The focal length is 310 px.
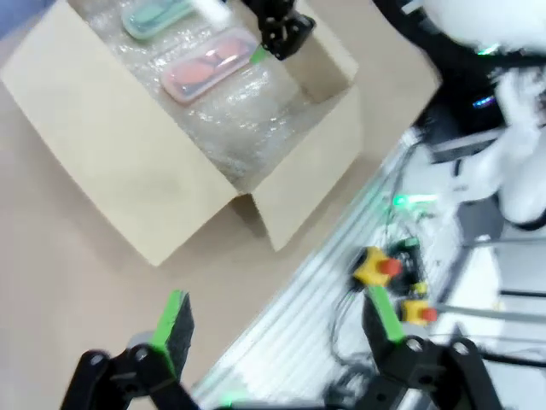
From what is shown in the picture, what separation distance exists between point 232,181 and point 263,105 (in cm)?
13.4

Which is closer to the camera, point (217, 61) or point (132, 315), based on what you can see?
point (132, 315)

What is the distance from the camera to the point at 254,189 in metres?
0.336

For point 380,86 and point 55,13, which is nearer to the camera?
point 55,13

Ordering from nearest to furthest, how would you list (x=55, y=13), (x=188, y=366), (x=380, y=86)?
(x=55, y=13)
(x=188, y=366)
(x=380, y=86)

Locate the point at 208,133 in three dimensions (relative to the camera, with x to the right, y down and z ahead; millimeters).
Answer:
(-88, -104, 411)

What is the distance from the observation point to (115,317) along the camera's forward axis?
347 millimetres

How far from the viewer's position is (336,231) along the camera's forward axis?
0.709 metres

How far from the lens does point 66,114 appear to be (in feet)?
0.941

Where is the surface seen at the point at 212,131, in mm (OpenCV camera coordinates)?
(-83, -107, 414)

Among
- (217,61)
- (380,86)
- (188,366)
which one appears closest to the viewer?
(188,366)

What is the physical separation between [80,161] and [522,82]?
2746 millimetres

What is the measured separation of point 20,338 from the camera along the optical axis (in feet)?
0.909

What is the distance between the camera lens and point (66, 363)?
305 mm

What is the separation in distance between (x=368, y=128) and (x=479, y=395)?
57.3cm

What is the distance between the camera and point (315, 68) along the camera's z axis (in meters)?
0.455

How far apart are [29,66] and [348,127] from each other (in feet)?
1.499

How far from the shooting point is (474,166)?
2.088 feet

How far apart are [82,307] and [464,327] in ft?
3.872

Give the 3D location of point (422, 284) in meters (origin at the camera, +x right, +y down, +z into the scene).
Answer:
(0.434, 0.217, 0.805)

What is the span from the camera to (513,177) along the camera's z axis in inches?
22.19

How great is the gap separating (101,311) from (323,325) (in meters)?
0.497

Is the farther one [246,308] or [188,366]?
[246,308]
